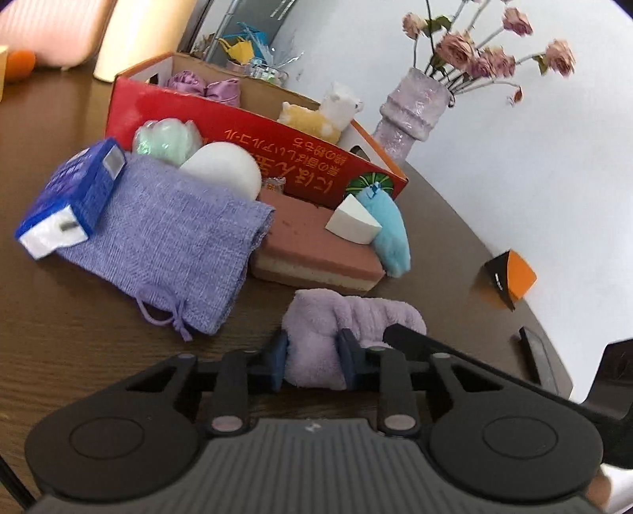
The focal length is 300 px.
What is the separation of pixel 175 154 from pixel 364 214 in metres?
0.15

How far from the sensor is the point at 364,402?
6.65 inches

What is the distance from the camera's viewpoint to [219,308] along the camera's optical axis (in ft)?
0.46

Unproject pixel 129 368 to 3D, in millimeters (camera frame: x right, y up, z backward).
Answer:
(-89, -50, -115)

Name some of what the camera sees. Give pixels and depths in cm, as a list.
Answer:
- purple towel (348, 316): 15.1 cm
- red box (253, 138): 25.0 cm

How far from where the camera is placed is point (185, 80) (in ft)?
1.08

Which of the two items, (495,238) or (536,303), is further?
(495,238)

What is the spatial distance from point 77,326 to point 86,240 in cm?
4.4

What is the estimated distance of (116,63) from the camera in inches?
11.71

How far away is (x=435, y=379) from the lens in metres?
0.08

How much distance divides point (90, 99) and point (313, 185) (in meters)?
0.33

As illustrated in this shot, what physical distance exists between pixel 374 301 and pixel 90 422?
14.9cm

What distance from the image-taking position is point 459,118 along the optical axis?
714mm

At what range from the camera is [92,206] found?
11.8cm

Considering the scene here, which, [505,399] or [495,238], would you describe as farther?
[495,238]

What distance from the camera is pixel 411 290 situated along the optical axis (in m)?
0.30

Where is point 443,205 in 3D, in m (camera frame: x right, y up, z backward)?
(0.320, 0.146, -0.679)

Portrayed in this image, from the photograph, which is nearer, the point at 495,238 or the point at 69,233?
the point at 69,233
